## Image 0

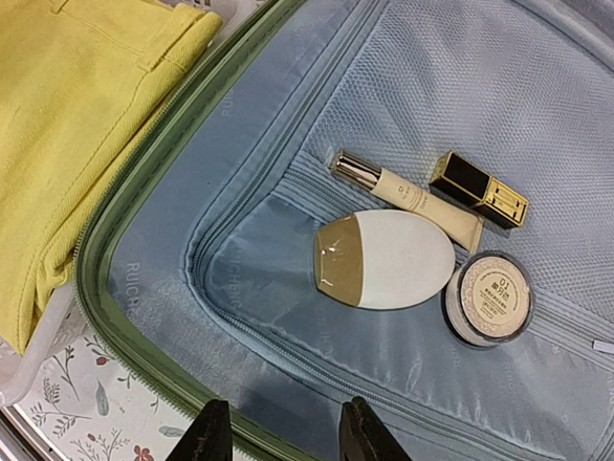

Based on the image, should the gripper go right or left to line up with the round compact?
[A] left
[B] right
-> B
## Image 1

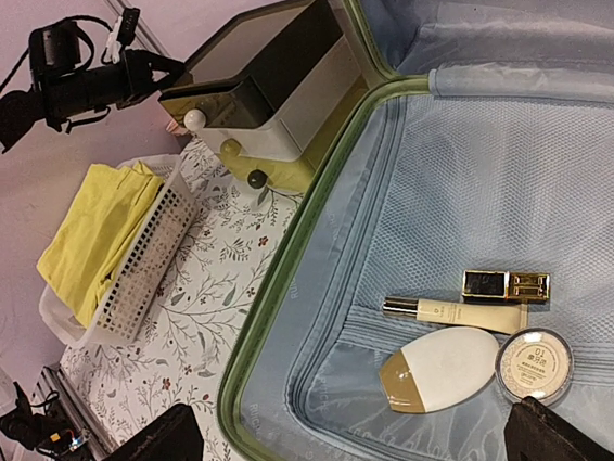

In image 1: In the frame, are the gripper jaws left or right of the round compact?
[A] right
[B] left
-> B
